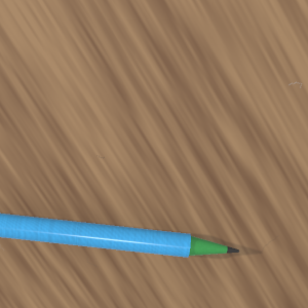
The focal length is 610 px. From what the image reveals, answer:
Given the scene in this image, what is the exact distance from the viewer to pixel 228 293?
0.893 feet

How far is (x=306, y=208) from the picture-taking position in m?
0.262

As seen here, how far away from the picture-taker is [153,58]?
0.797 ft

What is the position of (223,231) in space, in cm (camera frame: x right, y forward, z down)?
(3.0, 26.4, 3.4)

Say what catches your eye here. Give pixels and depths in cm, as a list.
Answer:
- pen (89, 234): 25.3 cm

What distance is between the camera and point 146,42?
0.791ft

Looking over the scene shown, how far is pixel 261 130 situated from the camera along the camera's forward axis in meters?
0.252

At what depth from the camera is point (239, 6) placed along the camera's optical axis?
0.782 ft

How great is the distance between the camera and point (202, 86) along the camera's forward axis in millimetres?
247

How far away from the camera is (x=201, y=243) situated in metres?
0.257
